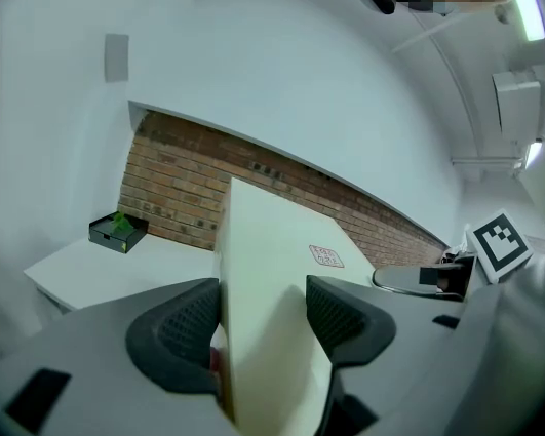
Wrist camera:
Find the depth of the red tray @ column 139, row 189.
not visible

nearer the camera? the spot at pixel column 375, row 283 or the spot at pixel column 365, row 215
the spot at pixel column 375, row 283

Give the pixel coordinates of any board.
column 274, row 281

